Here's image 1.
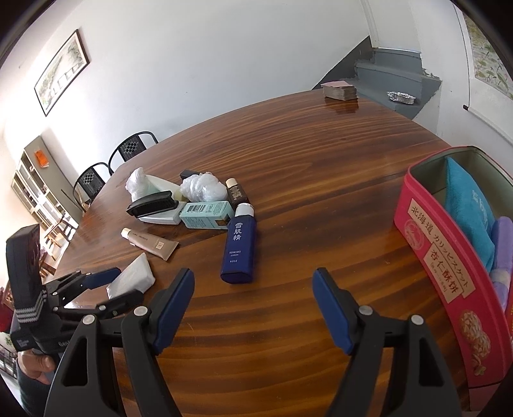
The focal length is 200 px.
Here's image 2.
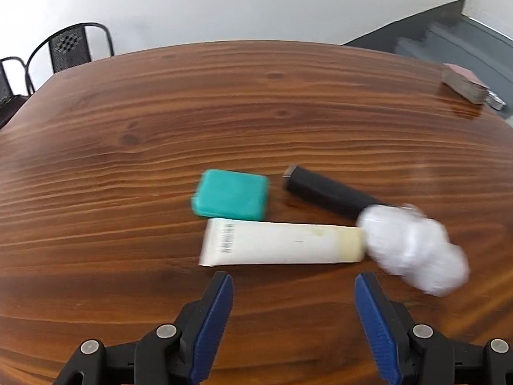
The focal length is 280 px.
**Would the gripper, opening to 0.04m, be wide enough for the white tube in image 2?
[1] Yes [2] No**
[1]

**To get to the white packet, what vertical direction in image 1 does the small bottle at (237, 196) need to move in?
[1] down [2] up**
[1]

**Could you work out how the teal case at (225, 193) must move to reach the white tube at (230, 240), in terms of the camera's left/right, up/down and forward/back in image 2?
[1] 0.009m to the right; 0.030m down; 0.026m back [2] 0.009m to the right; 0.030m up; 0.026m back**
[1]

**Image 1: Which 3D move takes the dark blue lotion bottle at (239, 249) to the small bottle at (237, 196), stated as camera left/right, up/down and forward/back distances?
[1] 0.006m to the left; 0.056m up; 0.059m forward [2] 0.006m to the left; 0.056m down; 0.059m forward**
[1]

